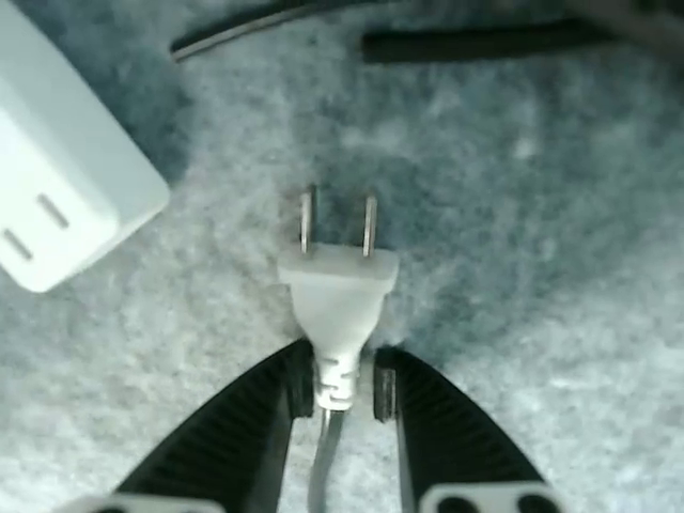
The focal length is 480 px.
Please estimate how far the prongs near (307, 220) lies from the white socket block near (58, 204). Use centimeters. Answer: Close to 4.4 cm.
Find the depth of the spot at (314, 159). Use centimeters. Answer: It's roughly 9.3 cm from the lens.
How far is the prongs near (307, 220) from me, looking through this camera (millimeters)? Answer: Close to 99 mm.
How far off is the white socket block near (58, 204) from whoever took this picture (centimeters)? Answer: Approximately 8.4 cm.
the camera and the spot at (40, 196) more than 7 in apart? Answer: no
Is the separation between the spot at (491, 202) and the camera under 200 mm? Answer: yes
